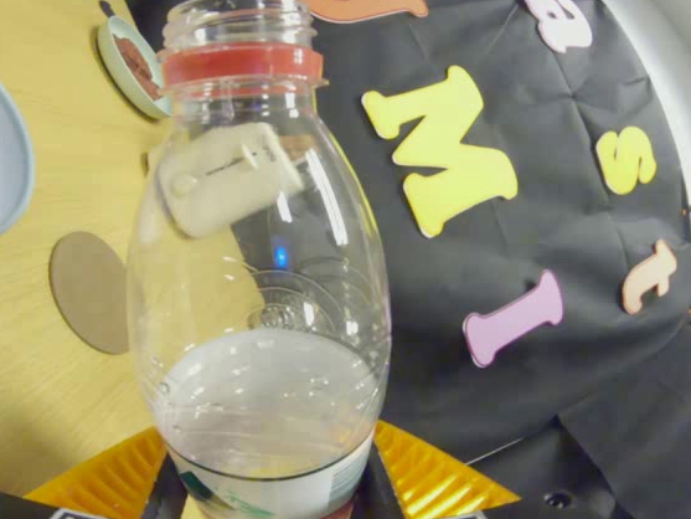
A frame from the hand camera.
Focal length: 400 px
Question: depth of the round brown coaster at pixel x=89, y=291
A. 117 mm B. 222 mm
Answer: B

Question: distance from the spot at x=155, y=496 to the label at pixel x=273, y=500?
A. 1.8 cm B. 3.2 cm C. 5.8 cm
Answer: B

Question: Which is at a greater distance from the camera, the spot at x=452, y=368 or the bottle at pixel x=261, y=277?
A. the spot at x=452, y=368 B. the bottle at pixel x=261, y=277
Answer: A

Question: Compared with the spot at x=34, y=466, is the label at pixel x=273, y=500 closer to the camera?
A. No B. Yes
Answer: B

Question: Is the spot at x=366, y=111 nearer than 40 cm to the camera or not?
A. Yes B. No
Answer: B

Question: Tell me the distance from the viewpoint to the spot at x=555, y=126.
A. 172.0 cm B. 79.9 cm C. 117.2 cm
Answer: B

